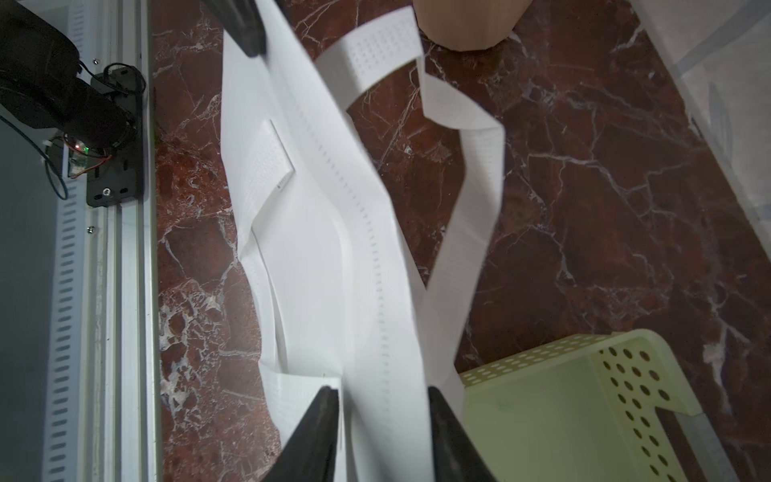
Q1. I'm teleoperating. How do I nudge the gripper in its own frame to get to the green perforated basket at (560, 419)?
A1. Move the gripper 0.189 m right, 0.189 m down and 0.113 m forward.

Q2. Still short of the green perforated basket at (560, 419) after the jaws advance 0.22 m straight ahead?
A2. nope

